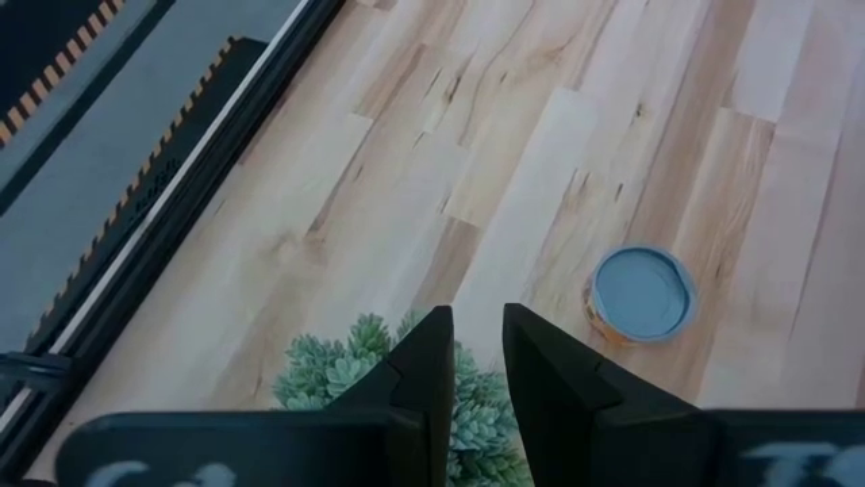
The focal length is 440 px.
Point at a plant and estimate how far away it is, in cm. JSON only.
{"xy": [329, 365], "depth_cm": 20.3}
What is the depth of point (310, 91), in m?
0.407
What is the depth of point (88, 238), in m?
1.405
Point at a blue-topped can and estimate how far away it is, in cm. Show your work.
Location: (641, 291)
Edges: (635, 247), (643, 341)
Size in pixels = √((643 − 635)² + (341 − 247)²) = 94 px
Physical size ≈ 6.3 cm
Depth = focal length × physical size / size in pixels = 440 × 6.3 / 94 = 29.5 cm
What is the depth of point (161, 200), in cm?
36.0
